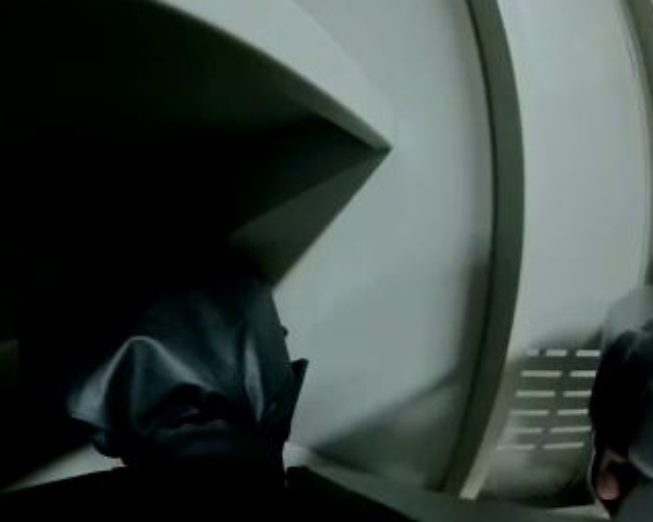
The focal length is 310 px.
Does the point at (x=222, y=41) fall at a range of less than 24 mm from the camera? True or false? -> False.
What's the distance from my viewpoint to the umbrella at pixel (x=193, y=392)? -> 89 mm.
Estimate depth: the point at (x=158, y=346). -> 88 mm.
